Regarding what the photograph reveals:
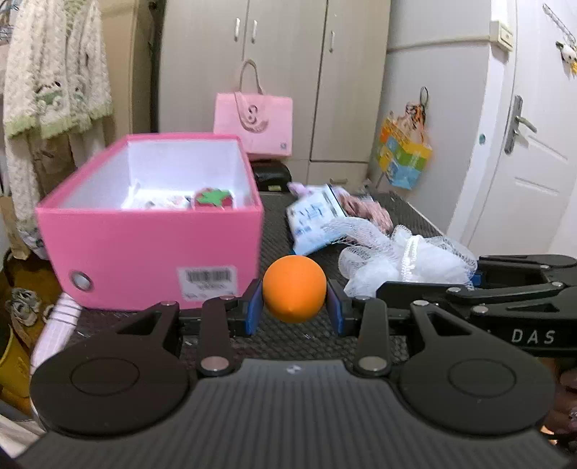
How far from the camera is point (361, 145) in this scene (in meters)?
1.328

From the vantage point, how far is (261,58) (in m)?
0.985

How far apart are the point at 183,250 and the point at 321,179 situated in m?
1.209

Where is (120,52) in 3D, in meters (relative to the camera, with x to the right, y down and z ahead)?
(-0.771, -0.772, 0.850)

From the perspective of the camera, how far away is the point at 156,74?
0.936m

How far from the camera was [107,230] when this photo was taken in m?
0.175

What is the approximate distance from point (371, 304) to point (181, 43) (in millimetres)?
1177

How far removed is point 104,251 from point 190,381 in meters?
0.184

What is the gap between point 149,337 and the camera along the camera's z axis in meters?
0.068

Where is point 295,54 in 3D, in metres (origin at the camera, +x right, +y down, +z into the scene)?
(0.016, -0.732, 1.012)

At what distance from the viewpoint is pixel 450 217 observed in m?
0.843

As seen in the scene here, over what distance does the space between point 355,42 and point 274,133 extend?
2.039ft

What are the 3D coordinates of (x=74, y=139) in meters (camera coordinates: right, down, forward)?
(-0.951, -0.364, 0.854)

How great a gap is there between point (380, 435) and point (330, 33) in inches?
52.22

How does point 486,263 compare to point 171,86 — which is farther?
point 171,86

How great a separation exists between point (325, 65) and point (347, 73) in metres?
0.119

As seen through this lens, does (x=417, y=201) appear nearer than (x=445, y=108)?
No

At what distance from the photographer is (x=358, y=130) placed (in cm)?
128.1

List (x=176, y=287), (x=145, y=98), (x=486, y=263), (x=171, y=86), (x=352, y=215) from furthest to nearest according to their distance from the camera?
1. (x=145, y=98)
2. (x=171, y=86)
3. (x=352, y=215)
4. (x=176, y=287)
5. (x=486, y=263)

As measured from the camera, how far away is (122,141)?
367mm

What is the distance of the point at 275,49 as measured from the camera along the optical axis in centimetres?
98.1

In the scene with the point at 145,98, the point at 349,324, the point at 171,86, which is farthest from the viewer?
the point at 145,98

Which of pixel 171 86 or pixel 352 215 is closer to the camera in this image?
pixel 352 215
